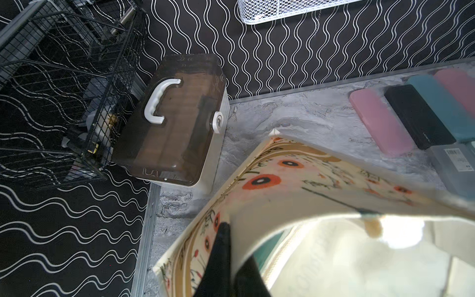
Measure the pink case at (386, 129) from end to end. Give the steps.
Real span ≈ 22.5 cm
Endpoints: (360, 89), (402, 153)
Span in pixels = √((402 - 360)² + (153 - 89)²) = 77 px
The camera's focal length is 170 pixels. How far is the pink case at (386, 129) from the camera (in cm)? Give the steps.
Distance = focal length · real span / span in pixels = 170 · 22.5 / 77 = 49.7 cm
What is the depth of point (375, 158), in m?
0.458
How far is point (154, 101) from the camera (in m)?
0.405
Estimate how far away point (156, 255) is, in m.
0.438
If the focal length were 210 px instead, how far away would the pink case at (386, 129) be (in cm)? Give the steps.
Distance = focal length · real span / span in pixels = 210 · 22.5 / 77 = 61.4 cm
